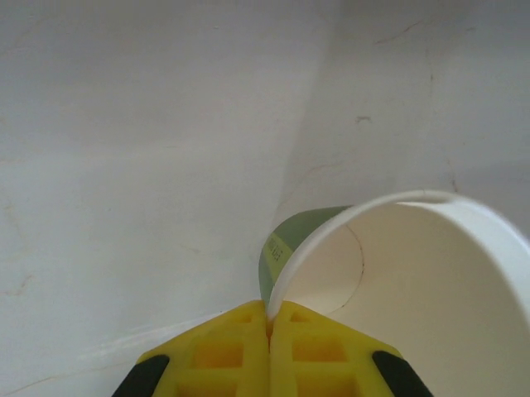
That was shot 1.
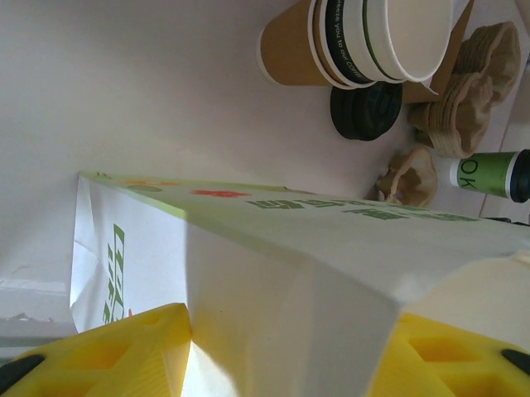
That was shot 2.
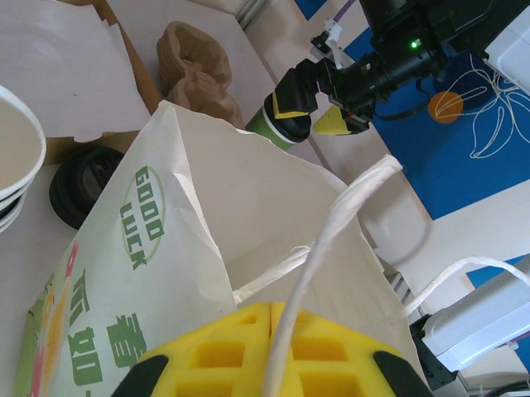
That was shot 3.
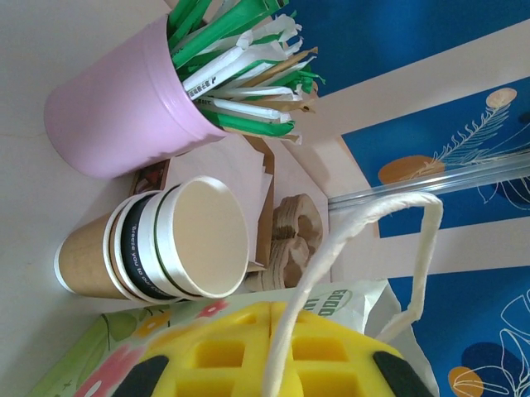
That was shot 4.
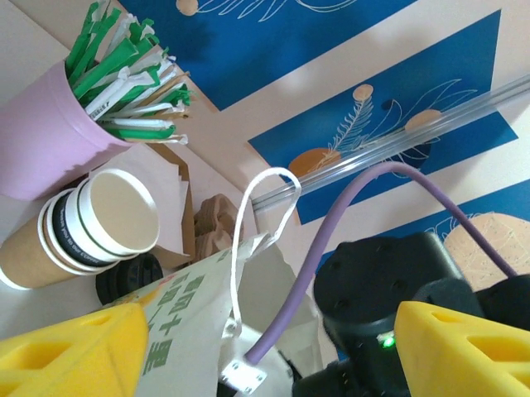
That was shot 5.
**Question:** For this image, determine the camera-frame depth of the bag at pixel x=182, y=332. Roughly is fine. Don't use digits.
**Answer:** twenty-one centimetres

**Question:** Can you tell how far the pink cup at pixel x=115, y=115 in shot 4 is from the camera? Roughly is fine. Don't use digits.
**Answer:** twenty-six centimetres

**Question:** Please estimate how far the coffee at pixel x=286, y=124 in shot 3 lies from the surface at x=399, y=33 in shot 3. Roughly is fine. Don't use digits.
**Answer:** nineteen centimetres

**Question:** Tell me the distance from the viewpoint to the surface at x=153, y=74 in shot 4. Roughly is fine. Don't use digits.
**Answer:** twenty-three centimetres

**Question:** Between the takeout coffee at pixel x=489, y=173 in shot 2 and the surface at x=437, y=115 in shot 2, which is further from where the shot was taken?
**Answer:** the takeout coffee at pixel x=489, y=173 in shot 2

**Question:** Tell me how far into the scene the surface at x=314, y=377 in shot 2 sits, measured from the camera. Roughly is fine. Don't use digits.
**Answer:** six centimetres

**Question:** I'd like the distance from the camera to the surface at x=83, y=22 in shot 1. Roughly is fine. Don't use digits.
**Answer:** sixteen centimetres

